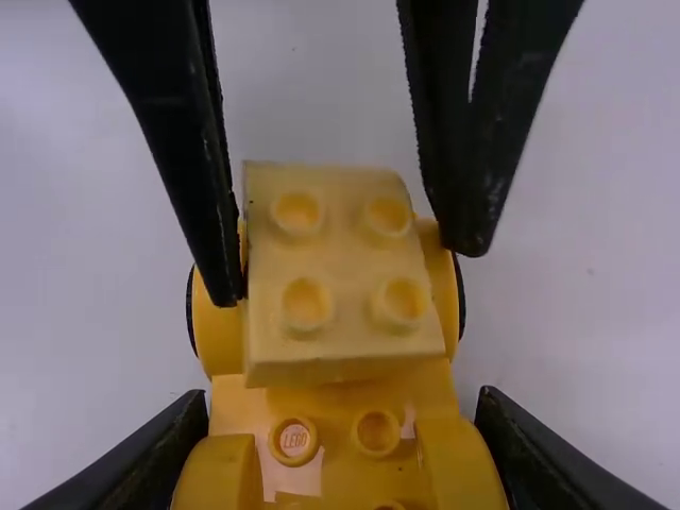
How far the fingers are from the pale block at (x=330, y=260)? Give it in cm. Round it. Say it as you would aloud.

Four centimetres.

